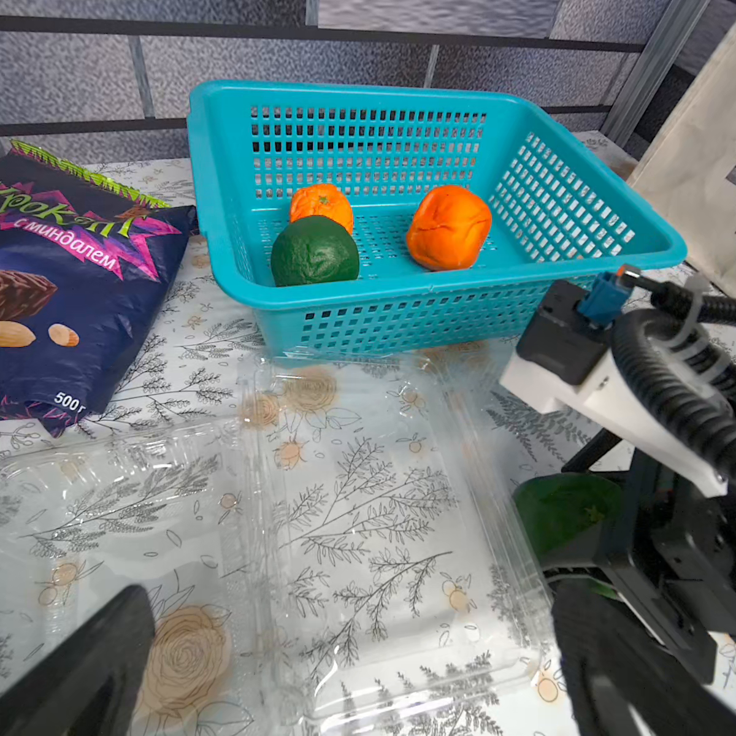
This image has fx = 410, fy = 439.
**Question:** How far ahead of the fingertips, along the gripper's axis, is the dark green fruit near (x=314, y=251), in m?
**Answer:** About 0.243 meters.

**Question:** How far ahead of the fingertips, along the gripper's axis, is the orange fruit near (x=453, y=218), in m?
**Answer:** About 0.309 meters.

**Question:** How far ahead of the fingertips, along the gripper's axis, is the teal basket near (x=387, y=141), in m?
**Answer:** About 0.408 meters.

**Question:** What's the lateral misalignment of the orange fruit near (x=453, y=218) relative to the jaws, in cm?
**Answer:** Right 9.2 centimeters.

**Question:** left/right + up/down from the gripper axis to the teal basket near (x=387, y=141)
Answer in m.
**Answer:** Right 0.042 meters; up 0.088 meters.

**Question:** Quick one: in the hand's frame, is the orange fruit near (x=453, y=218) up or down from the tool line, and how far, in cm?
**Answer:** Up 3.3 centimeters.

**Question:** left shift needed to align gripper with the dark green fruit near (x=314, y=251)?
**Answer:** Yes.

